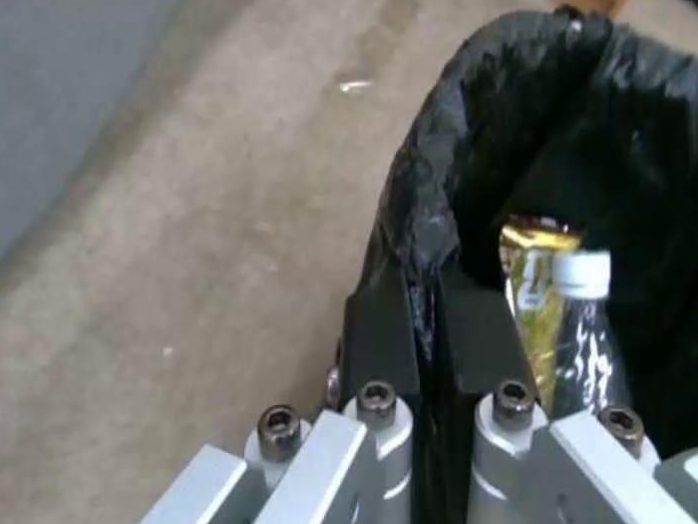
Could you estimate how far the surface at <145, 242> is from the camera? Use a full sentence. The range from the camera to the surface at <145, 242> is 416 mm.
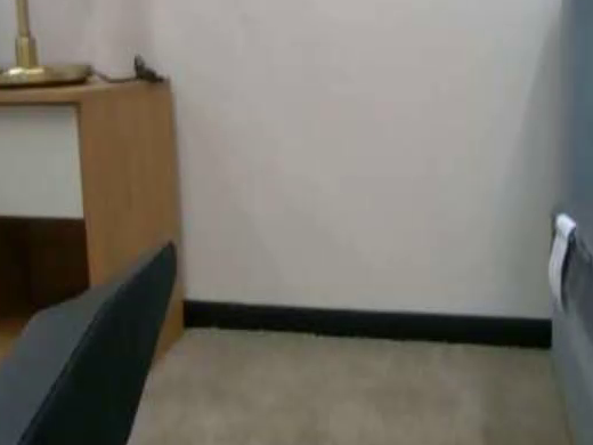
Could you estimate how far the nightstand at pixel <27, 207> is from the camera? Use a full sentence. The range from the camera to the nightstand at pixel <27, 207> is 1020 mm.
